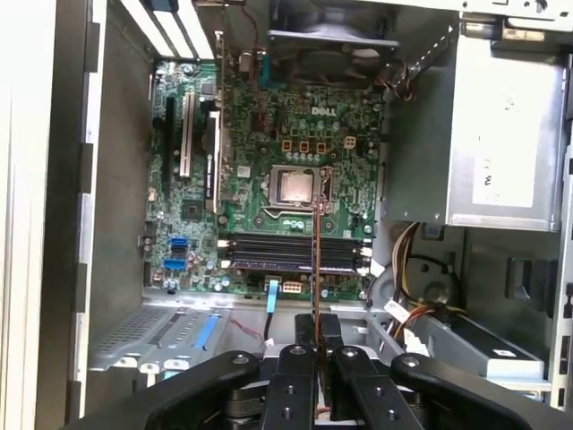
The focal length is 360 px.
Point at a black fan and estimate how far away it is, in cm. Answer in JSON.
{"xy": [327, 42], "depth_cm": 24.3}
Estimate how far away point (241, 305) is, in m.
0.40
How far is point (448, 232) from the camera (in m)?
0.40
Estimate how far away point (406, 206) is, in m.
0.32
